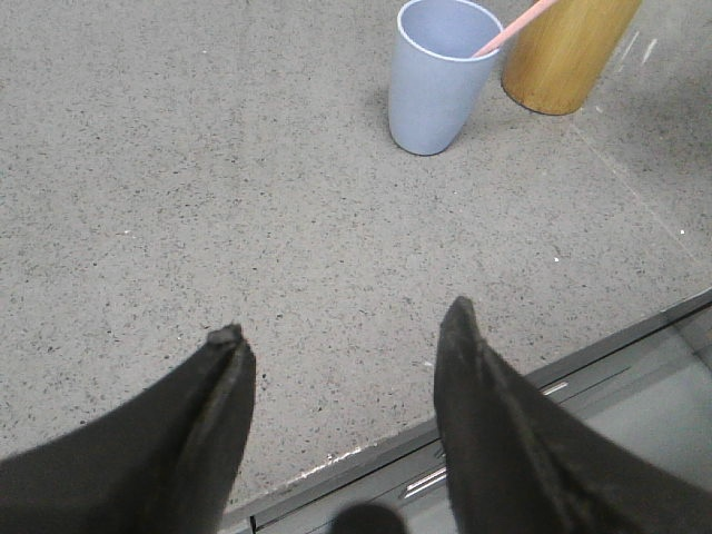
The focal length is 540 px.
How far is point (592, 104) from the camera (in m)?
0.524
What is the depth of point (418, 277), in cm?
39.0
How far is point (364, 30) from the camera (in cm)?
55.4
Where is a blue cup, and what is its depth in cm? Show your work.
Pixel: (438, 80)
Endpoints: (392, 71), (484, 82)
Apparent size = √((484 − 392)² + (82 − 71)²) = 93 px
True size ≈ 6.7 cm
Depth = focal length × true size ÷ apparent size = 540 × 6.7 ÷ 93 = 38.9 cm
